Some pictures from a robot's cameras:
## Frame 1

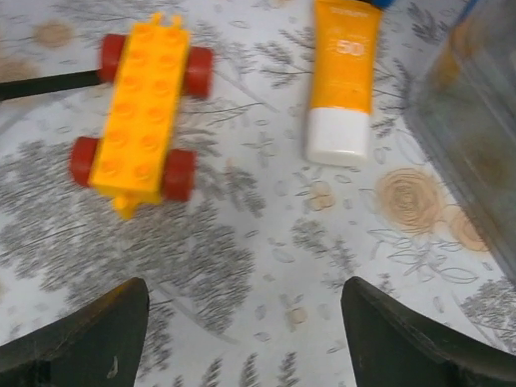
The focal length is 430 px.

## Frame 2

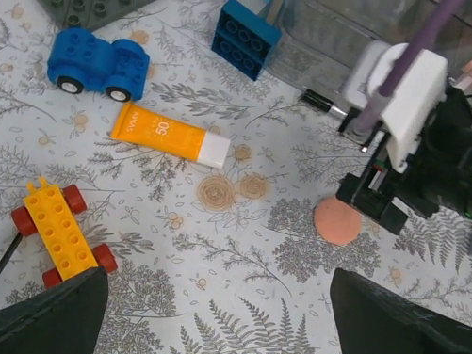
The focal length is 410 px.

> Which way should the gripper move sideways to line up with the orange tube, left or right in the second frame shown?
Left.
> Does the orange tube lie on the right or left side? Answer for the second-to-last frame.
Right.
